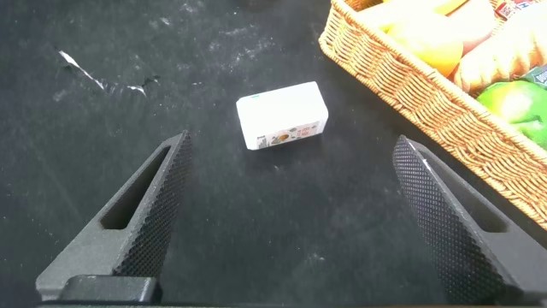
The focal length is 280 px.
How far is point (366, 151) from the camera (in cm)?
29.3
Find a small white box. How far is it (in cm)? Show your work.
Location: (284, 114)
Endpoints: (241, 125), (325, 105)
Size in pixels = √((325 - 241)² + (125 - 105)²) = 86 px
True size ≈ 8.2 cm
Depth = focal length · true size / size in pixels = 280 · 8.2 / 86 = 26.7 cm
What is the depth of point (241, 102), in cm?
26.5
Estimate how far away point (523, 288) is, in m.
0.065
